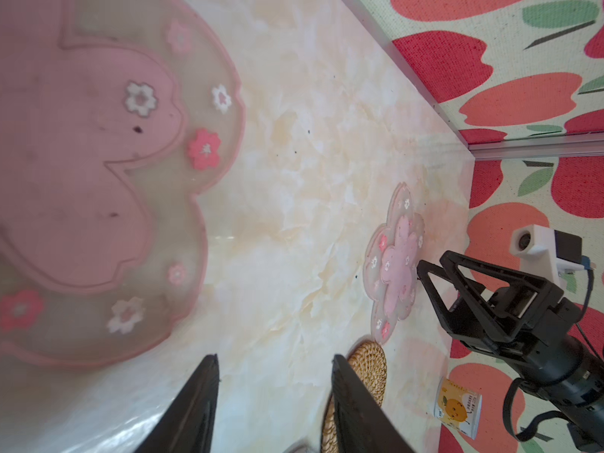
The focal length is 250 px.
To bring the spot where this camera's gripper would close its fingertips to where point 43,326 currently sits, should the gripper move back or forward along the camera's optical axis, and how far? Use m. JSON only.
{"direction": "back", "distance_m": 0.028}

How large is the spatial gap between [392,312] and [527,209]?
1.578 feet

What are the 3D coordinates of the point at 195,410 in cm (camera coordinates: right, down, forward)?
(-2.9, 4.7, 6.6)

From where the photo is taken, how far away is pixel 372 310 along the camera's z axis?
253mm

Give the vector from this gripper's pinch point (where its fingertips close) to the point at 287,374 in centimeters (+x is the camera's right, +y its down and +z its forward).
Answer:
(0.1, 3.7, 6.6)

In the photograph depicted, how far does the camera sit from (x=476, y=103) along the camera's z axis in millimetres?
417

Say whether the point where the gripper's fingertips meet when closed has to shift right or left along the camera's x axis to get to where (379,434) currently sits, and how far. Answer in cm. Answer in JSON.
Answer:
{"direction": "right", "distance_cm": 2.9}

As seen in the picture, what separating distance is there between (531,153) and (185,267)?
0.702 m

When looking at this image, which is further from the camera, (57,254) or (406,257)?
(406,257)

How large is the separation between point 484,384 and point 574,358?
460 mm

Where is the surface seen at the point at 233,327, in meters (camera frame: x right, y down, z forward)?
(-0.034, 0.046, 0.123)

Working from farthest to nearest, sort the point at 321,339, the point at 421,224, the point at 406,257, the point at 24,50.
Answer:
the point at 421,224 → the point at 406,257 → the point at 321,339 → the point at 24,50

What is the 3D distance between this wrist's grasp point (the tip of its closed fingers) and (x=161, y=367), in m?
0.045

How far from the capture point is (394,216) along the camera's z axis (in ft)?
0.880

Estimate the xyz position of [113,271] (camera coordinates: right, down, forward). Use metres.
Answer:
(-0.064, 0.014, 0.079)

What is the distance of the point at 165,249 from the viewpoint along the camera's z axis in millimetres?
92

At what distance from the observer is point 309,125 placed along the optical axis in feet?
0.496

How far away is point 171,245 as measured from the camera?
9.4cm

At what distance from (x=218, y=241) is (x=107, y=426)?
0.240 feet

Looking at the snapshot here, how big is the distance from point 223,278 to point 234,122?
67 mm

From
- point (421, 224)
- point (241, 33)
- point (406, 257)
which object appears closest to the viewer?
point (241, 33)

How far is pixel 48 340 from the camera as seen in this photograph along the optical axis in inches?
2.67

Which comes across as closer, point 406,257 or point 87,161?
point 87,161

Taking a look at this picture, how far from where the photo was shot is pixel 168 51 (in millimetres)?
85

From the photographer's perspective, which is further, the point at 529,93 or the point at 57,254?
the point at 529,93

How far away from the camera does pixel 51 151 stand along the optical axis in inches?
2.49
